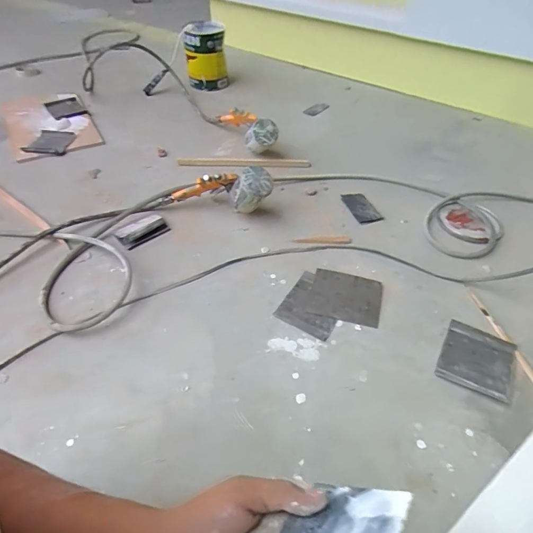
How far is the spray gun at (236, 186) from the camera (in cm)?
86.5
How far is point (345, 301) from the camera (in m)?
0.73
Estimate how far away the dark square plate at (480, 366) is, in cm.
63.9
